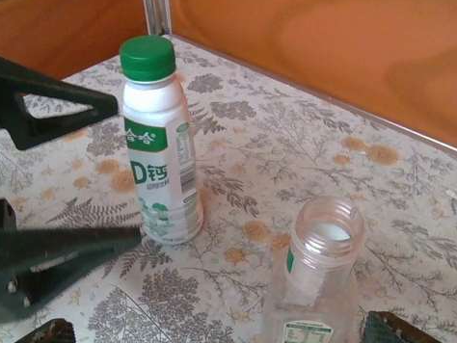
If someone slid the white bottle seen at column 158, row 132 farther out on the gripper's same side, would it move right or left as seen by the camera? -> Left
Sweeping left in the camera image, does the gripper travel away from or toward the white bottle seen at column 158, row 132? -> Toward
